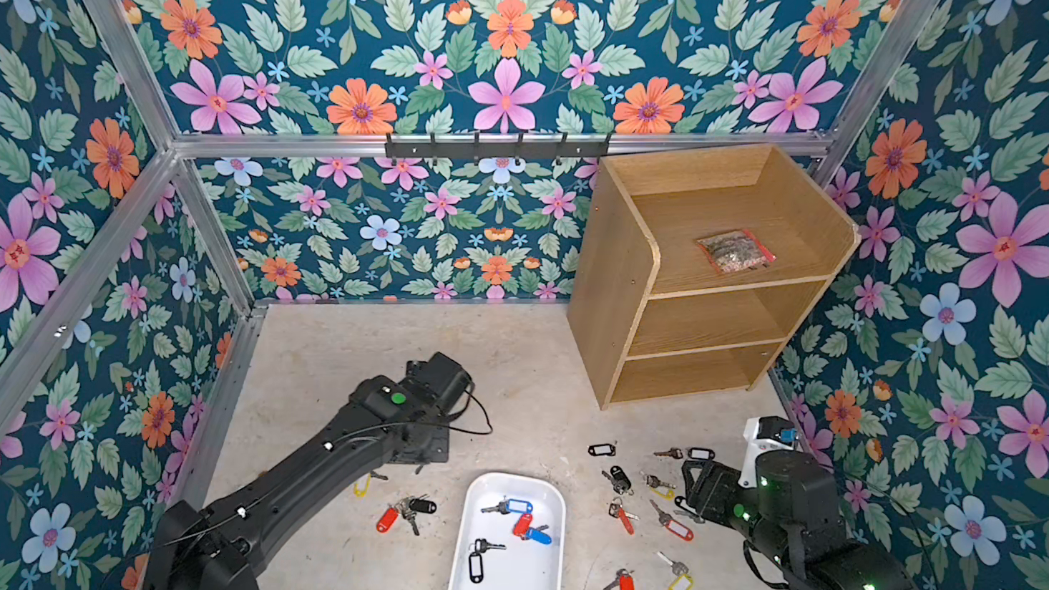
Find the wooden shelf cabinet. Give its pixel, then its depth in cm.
(647, 307), 81.4 cm
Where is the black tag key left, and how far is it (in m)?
(409, 508), 0.909 m
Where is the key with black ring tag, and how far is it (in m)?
(620, 483), 0.938 m
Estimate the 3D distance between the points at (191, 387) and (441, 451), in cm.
62.7
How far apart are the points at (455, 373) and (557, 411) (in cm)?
45.2
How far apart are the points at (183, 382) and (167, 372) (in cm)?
5.6
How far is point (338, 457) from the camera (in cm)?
51.0
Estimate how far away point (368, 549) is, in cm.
87.8
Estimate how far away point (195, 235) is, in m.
1.074
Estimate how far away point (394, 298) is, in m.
1.262
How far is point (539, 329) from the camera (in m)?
1.188
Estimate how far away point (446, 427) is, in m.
0.741
